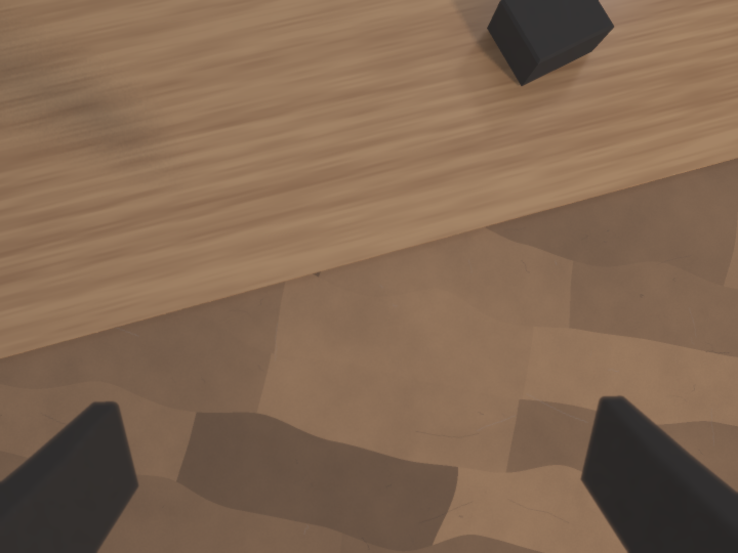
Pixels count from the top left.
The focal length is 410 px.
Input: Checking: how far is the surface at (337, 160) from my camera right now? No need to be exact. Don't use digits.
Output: nine inches
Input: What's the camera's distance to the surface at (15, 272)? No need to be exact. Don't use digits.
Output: nine inches
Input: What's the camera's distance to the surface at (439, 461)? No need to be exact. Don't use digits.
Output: nine inches
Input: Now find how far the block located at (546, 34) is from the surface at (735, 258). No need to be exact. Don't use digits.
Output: seven inches
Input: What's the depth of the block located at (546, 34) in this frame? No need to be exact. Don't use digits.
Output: nine inches
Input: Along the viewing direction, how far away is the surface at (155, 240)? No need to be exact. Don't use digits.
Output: nine inches
